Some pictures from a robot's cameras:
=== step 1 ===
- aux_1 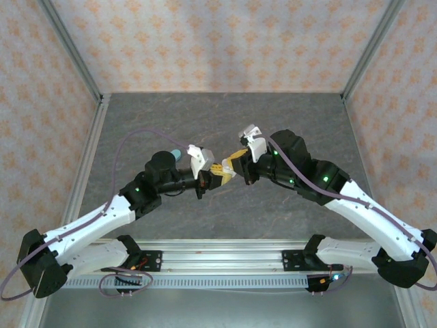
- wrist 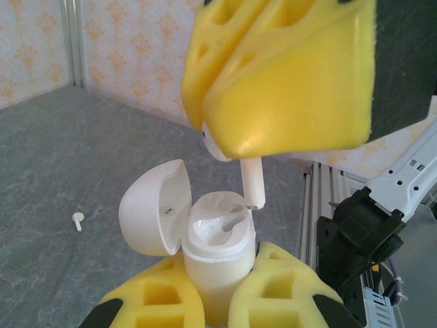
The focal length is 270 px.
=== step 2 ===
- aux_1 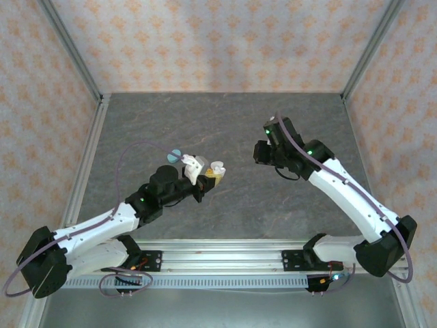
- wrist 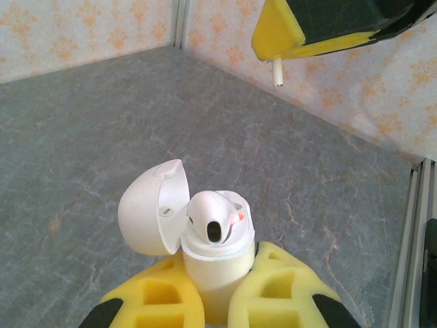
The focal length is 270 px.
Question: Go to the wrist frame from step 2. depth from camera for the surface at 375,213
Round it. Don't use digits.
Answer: Forty-three centimetres

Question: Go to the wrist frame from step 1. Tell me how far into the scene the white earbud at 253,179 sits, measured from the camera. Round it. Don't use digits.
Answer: Eight centimetres

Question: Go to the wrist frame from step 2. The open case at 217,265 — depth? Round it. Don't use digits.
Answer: Seven centimetres

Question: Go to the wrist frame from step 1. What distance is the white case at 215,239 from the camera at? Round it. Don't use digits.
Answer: Eight centimetres

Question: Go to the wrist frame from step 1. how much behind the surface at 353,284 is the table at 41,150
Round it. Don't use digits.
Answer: Eleven centimetres

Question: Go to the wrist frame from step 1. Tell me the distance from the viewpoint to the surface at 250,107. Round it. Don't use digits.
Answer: Six centimetres

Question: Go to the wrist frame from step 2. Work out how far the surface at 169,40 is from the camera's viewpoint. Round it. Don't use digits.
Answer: Eighty centimetres

